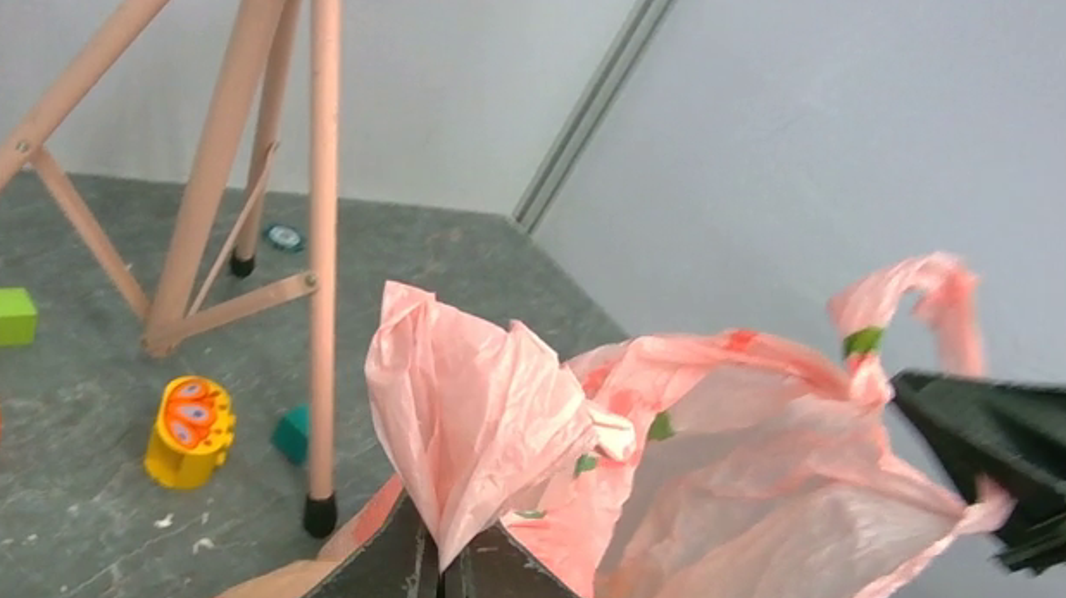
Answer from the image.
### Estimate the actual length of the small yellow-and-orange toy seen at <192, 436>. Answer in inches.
2.7

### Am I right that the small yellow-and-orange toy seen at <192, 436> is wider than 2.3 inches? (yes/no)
no

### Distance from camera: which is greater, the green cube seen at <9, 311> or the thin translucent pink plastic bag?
green cube

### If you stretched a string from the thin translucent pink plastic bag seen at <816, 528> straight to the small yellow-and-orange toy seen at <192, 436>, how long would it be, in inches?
12.5

